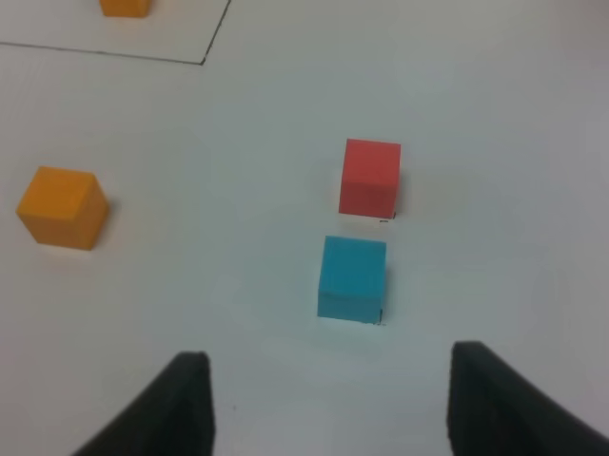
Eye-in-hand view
I'm aiming for the orange cube seen at (61, 206): left or right from here?
Left.
50 centimetres forward along the gripper axis — would that still leave it short of the blue cube seen at (353, 277)? (yes/no)
No.
Is the red cube seen at (371, 176) located at the right of the gripper, in this picture? (yes/no)
Yes.
how much do we shift the wrist sideways to center the fingers on the blue cube seen at (353, 277)
Right: 3.4 centimetres.
